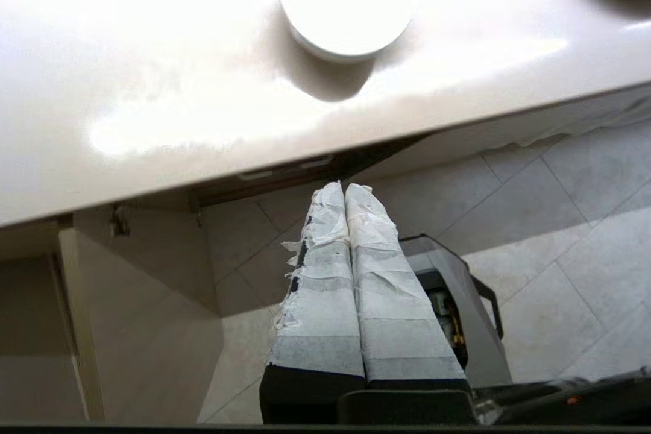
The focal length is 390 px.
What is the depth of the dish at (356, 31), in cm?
32.4
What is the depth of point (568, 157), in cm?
139.8
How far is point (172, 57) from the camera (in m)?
0.367
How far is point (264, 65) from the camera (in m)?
0.378
